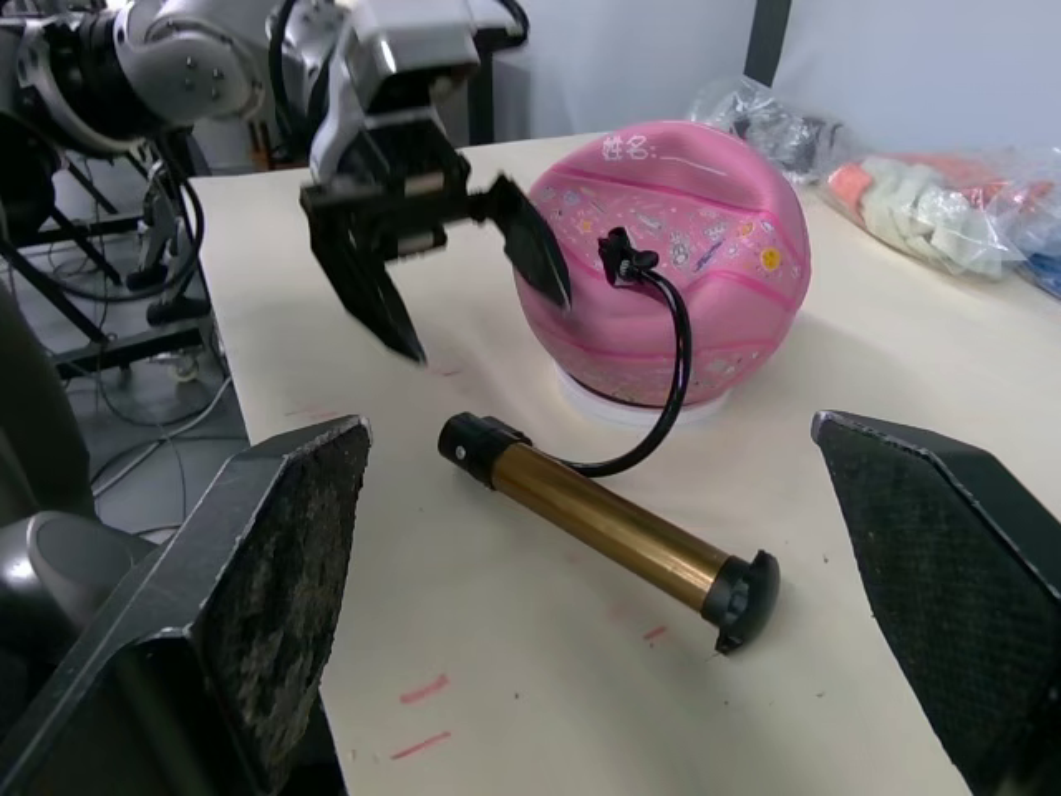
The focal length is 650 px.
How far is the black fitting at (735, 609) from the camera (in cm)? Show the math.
Actual span ≈ 4.4 cm
Endpoints: (716, 649), (764, 553)
Span in pixels = √((764 − 716)² + (649 − 553)²) = 107 px
Depth = focal length × actual span / span in pixels = 650 × 4.4 / 107 = 26.7 cm
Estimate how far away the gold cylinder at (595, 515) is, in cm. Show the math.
Actual span ≈ 11.8 cm
Endpoints: (498, 460), (712, 583)
Span in pixels = √((712 − 498)² + (583 − 460)²) = 247 px
Depth = focal length × actual span / span in pixels = 650 × 11.8 / 247 = 31.1 cm
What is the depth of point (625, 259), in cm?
34.9
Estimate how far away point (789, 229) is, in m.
0.33
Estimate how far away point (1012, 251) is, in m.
0.52
